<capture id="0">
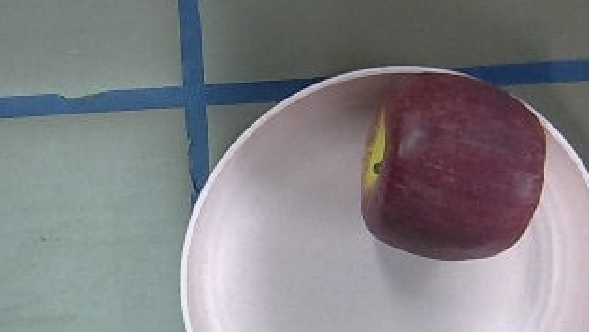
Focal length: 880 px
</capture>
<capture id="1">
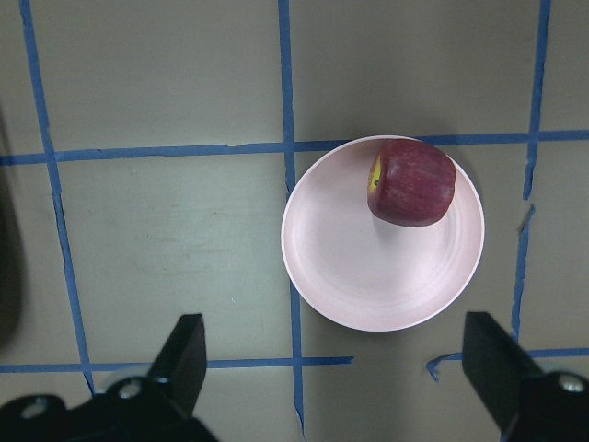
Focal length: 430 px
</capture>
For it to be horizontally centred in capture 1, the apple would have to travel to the left.
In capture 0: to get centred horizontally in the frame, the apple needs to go left.
